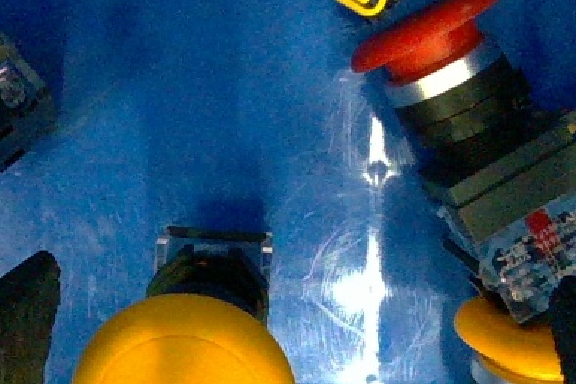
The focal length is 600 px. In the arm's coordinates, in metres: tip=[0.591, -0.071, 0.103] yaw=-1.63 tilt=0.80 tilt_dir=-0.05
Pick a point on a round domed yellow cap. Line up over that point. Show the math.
Round domed yellow cap: at (520, 353)
Going straight down, the gripper lands at: (276, 290)
Offset right in the picture ≈ 0.054 m
Offset up in the picture ≈ -0.015 m
Picture right, in the arm's axes = (cos(yaw), sin(yaw)) = (cos(-1.63), sin(-1.63)) = (-0.059, -0.998)
Picture up, in the arm's axes = (-sin(yaw), cos(yaw)) = (0.998, -0.059)
Move = offset right × picture right + offset up × picture up = 0.054 × (-0.059, -0.998) + (-0.015) × (0.998, -0.059) = (-0.018, -0.053) m
Goal = tip + move = (0.591, -0.071) + (-0.018, -0.053) = (0.573, -0.124) m
Distance to move = √((-0.018)² + (-0.053)²) = 0.056 m
Lined up before moving (within 0.02 m)? 0.056 ≥ 0.02, so no
